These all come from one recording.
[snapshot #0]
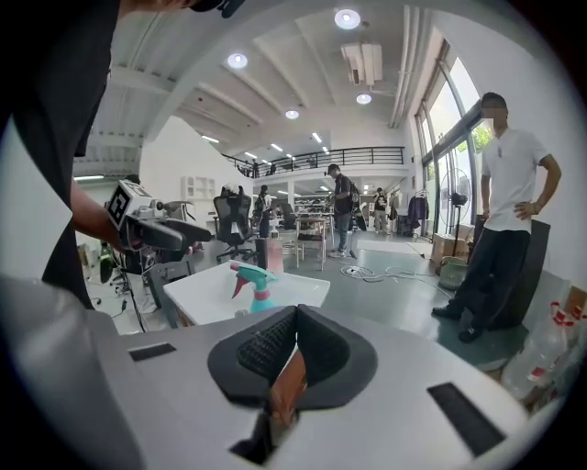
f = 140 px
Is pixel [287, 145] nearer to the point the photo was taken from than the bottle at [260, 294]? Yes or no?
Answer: No.
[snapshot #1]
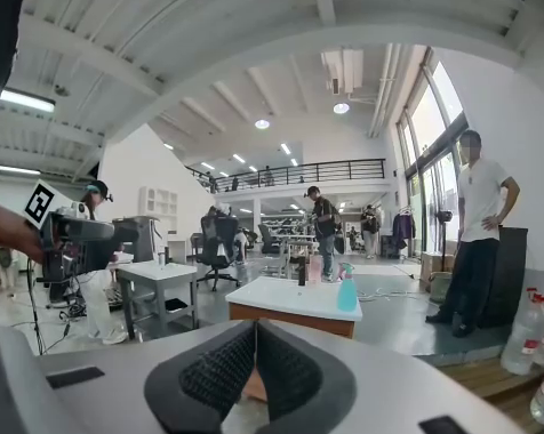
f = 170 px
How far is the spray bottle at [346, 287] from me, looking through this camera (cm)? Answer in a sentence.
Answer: The camera sees the spray bottle at [346, 287] at a depth of 67 cm.
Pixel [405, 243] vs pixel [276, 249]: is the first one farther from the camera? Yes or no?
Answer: Yes.
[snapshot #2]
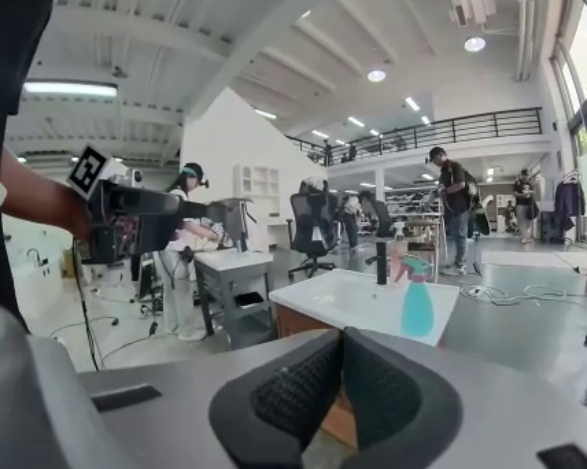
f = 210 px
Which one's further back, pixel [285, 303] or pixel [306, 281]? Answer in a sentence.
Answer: Between pixel [285, 303] and pixel [306, 281], the greater distance from the camera belongs to pixel [306, 281].
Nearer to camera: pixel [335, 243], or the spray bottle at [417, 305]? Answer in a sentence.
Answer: Of the spray bottle at [417, 305] and pixel [335, 243], the one nearer the lens is the spray bottle at [417, 305].
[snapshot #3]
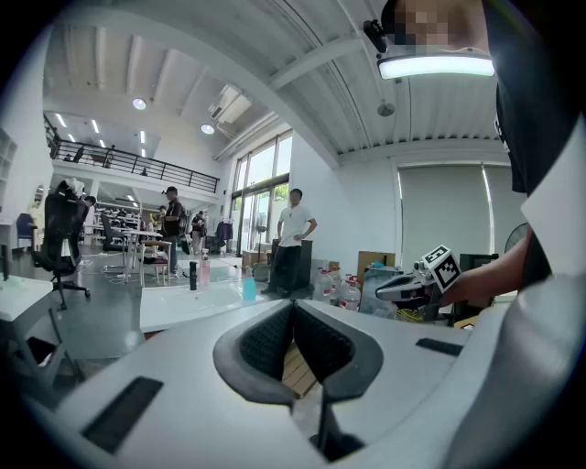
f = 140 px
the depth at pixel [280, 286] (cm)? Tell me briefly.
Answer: Looking through the camera, pixel [280, 286] is about 218 cm away.
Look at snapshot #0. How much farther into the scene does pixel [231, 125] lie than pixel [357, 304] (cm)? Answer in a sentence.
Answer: The depth of pixel [231, 125] exceeds that of pixel [357, 304] by 513 cm.
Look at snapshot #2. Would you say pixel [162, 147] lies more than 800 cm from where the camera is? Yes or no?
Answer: No.
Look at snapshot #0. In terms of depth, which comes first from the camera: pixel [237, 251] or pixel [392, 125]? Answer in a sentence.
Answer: Of pixel [237, 251] and pixel [392, 125], the shallower in depth is pixel [237, 251].
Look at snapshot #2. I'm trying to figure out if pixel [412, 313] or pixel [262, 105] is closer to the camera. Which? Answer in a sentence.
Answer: In the comparison between pixel [412, 313] and pixel [262, 105], the closer to the camera is pixel [412, 313].
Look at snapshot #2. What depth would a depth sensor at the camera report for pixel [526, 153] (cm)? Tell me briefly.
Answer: The distance between the lens and pixel [526, 153] is 324 cm.
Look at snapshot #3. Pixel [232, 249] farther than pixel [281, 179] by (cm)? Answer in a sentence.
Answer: Along the viewing axis, pixel [232, 249] lies beyond pixel [281, 179] by 164 cm.
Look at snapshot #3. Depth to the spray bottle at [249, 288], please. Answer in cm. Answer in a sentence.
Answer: The camera depth at the spray bottle at [249, 288] is 75 cm.
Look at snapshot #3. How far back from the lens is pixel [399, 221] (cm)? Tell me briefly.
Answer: Pixel [399, 221] lies at roughly 203 cm from the camera.
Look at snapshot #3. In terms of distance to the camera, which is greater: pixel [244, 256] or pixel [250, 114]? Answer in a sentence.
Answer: Comparing how far pixel [244, 256] and pixel [250, 114] are from the camera, the farther is pixel [250, 114].
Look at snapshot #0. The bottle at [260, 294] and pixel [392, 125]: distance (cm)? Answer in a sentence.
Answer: distance from the bottle at [260, 294] to pixel [392, 125] is roughly 802 cm
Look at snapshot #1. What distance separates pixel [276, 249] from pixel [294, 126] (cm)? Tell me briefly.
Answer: The Euclidean distance from pixel [276, 249] to pixel [294, 126] measures 650 cm.
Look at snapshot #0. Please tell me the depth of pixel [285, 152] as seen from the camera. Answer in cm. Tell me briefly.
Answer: The camera is separated from pixel [285, 152] by 710 cm.
